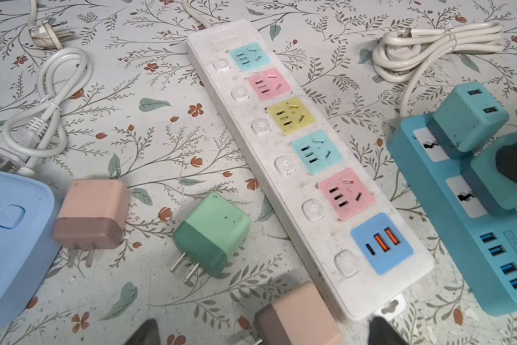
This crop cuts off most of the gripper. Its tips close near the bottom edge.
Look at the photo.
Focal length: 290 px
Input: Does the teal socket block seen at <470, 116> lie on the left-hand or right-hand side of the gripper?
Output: right
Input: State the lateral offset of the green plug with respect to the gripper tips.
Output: left by 0.037m
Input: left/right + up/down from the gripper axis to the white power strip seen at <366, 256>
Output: right by 0.074m, down by 0.058m
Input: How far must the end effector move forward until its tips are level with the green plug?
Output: about 0.107m
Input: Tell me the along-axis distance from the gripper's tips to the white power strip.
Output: about 0.096m
